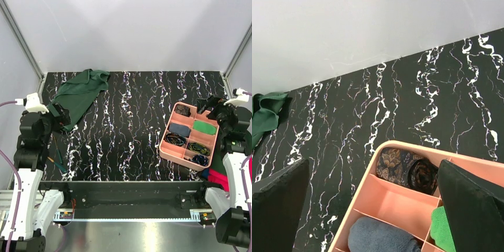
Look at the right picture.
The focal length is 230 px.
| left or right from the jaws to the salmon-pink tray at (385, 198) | right |
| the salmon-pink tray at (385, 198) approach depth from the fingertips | 9.4cm |
